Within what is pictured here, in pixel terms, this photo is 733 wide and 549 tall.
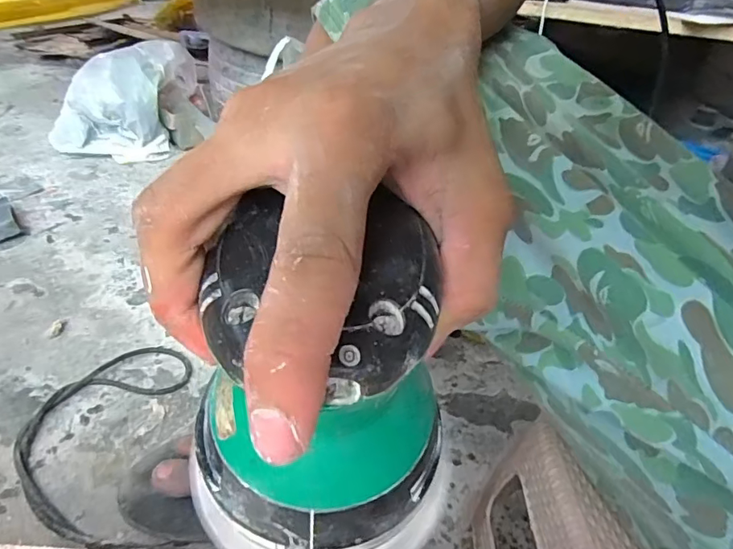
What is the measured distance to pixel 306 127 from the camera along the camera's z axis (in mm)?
130

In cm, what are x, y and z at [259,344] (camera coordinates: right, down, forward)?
(-2.4, 1.5, 11.0)

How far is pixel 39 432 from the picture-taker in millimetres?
520

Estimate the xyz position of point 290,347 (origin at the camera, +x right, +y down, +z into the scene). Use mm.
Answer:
(-17, 16, 109)

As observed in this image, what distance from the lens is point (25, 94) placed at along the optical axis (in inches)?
49.24

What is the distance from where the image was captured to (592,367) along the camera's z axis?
0.827 feet

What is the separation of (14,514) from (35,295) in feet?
1.057

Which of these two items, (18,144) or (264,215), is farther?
(18,144)

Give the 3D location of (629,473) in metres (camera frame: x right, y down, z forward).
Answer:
(0.139, 0.104, 0.278)

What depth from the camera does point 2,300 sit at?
0.659 metres

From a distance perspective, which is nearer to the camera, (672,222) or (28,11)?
(672,222)

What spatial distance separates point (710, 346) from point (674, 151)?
10.1 centimetres

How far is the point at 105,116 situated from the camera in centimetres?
97.5

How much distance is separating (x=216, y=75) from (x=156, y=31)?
965mm

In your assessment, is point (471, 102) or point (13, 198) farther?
point (13, 198)

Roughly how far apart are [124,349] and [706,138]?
3.745 feet

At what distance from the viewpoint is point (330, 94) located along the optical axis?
0.429 feet

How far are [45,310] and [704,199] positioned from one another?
2.396 ft

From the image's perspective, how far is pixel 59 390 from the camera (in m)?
0.559

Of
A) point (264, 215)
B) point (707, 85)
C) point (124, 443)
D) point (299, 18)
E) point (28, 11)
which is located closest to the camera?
point (264, 215)

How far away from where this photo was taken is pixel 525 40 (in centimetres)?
32.9

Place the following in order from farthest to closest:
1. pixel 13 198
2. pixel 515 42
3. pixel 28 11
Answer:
1. pixel 28 11
2. pixel 13 198
3. pixel 515 42

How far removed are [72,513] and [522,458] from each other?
0.414 m
